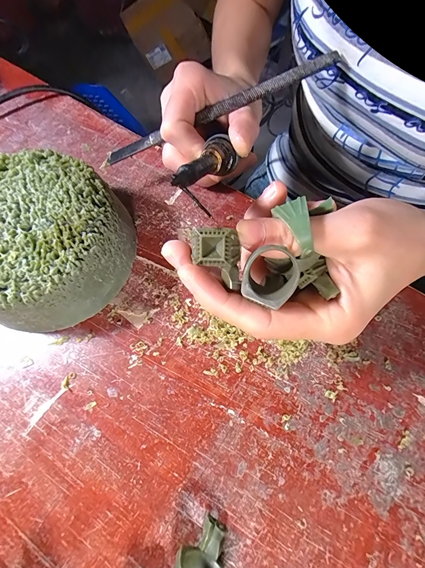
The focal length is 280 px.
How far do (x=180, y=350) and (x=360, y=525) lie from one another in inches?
4.86

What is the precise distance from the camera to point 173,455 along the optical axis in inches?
5.80

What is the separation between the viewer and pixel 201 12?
998 millimetres

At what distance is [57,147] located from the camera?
23.2cm

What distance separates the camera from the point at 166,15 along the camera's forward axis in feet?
3.538

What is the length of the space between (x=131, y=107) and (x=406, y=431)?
1634 millimetres

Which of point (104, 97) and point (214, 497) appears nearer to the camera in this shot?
point (214, 497)

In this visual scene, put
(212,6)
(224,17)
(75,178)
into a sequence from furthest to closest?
1. (212,6)
2. (224,17)
3. (75,178)

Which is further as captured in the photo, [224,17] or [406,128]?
[224,17]

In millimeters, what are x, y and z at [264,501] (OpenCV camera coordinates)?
(26, 109, 139)

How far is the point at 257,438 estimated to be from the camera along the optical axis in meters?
0.150

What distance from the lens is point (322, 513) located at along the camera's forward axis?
137 millimetres

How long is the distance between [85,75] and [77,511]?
5.510 ft

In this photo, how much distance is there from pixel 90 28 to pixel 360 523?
194.5 cm

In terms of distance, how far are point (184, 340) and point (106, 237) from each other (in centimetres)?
7.6

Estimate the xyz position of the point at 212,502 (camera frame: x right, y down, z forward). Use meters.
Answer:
(0.000, 0.109, 0.139)

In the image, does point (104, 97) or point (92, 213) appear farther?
point (104, 97)

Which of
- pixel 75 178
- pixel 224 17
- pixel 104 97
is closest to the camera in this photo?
pixel 75 178

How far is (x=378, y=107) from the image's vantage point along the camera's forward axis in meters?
0.177

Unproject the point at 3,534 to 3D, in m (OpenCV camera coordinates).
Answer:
(-0.103, 0.123, 0.136)

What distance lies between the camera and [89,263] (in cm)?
15.2

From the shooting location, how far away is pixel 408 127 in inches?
6.75
